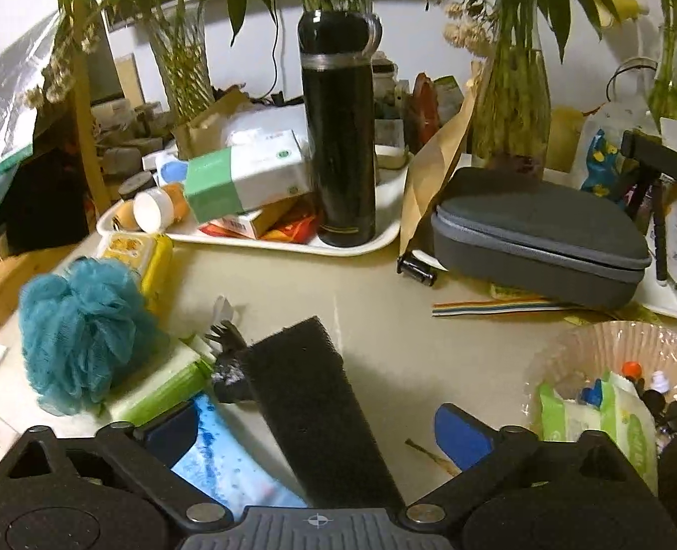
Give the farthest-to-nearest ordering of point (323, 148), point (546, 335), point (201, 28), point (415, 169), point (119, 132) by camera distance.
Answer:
1. point (119, 132)
2. point (201, 28)
3. point (415, 169)
4. point (323, 148)
5. point (546, 335)

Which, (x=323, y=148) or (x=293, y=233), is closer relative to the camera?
(x=323, y=148)

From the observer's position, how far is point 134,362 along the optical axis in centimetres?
25.1

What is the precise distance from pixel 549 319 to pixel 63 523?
0.356m

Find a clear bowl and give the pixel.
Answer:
(573, 354)

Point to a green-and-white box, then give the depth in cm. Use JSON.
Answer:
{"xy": [243, 179], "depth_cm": 36.9}

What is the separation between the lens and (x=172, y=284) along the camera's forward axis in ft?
1.223

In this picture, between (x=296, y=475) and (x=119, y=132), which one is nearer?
(x=296, y=475)

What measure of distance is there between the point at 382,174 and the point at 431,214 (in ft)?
0.790

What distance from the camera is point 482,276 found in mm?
303

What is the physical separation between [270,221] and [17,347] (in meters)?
0.344

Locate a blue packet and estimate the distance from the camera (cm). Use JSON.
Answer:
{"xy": [223, 464], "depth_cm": 20.4}

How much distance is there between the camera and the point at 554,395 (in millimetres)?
212

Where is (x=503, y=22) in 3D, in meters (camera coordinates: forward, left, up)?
(0.350, -0.203, 0.313)

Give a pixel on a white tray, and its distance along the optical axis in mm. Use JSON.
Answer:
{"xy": [273, 244], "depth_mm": 382}

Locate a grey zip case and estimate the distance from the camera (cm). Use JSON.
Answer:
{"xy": [538, 234], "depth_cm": 26.7}

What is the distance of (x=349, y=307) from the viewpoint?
1.088 feet

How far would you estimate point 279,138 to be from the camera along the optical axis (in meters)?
0.409

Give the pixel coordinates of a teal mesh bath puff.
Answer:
(82, 329)

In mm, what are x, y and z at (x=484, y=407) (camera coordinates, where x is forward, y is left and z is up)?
(243, -106, -93)

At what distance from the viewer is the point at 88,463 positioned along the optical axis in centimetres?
6.1

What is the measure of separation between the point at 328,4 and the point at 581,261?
14.60 inches

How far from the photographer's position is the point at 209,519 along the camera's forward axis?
0.047 metres
